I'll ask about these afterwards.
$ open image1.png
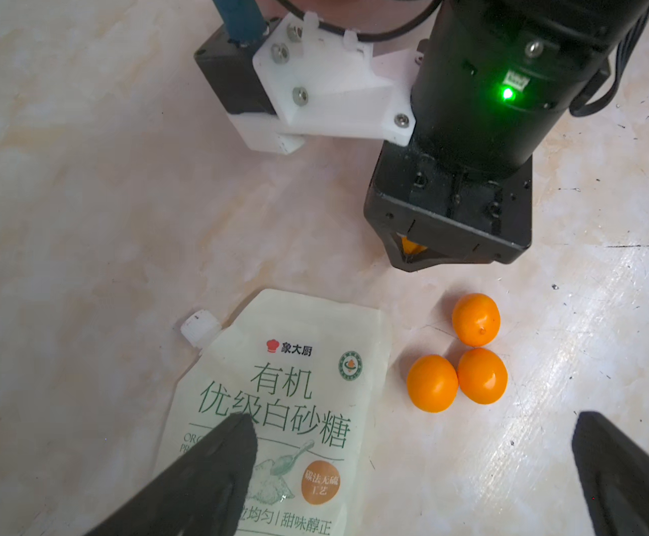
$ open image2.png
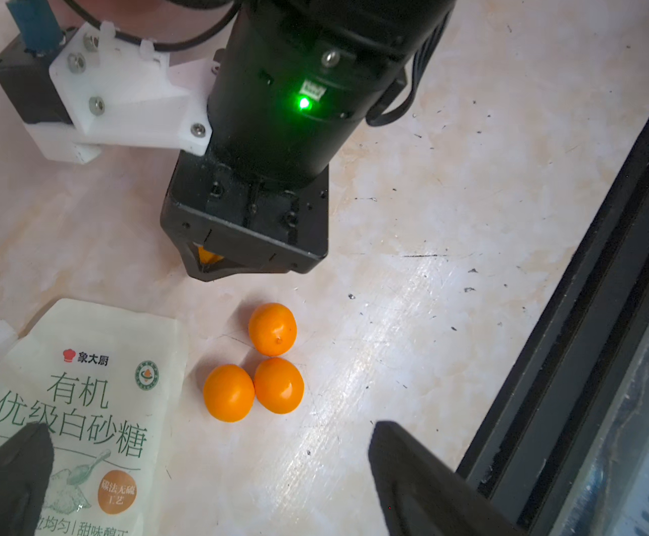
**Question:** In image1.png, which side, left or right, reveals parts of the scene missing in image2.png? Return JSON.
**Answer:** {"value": "left"}

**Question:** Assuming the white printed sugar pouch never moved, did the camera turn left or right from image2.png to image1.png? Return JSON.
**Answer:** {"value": "left"}

